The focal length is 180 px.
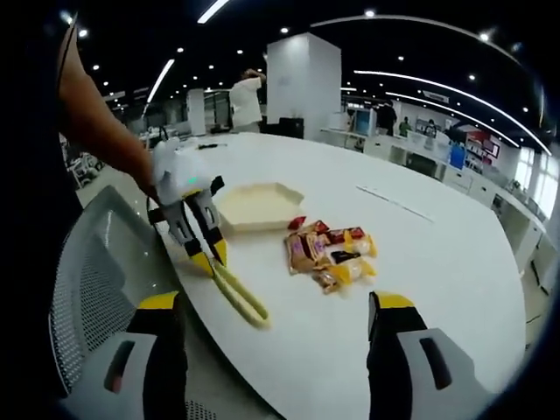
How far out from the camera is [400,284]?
245mm

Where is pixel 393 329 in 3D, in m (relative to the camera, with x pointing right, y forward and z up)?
(0.056, 0.062, -0.055)

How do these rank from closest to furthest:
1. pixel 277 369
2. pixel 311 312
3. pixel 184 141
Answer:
1. pixel 277 369
2. pixel 311 312
3. pixel 184 141

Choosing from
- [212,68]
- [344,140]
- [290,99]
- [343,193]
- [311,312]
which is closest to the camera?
[311,312]

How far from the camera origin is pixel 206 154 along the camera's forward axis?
1014 mm

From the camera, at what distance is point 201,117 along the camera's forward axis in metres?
5.30

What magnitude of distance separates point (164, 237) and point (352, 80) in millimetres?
6920

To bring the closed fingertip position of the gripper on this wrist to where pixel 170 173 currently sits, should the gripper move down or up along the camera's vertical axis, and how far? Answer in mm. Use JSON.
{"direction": "up", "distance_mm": 101}

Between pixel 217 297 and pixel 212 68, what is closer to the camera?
pixel 217 297

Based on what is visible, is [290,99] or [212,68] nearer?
[290,99]

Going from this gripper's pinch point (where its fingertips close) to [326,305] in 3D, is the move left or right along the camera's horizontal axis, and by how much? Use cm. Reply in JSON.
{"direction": "right", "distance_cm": 6.0}

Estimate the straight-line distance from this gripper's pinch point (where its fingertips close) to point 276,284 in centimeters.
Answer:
14.7

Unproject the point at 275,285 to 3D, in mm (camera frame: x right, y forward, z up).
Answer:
(-2, 263, -108)

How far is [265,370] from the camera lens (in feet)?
0.50

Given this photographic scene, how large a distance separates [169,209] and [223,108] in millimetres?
6604

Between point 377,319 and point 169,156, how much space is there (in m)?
0.24

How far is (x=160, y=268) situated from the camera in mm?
287

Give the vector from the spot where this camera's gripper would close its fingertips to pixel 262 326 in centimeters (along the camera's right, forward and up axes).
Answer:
(-2.8, 7.7, -8.9)

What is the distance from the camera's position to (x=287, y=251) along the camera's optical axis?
330 millimetres

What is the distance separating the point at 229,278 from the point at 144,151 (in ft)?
0.81

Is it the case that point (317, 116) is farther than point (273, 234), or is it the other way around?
point (317, 116)

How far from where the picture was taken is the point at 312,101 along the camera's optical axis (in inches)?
103.39

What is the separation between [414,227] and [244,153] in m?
0.89

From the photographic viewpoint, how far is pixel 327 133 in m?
3.00

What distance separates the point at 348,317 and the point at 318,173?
1.876 feet

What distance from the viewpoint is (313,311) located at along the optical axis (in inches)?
8.77

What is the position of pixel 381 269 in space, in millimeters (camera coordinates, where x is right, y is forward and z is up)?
(185, 279, -99)
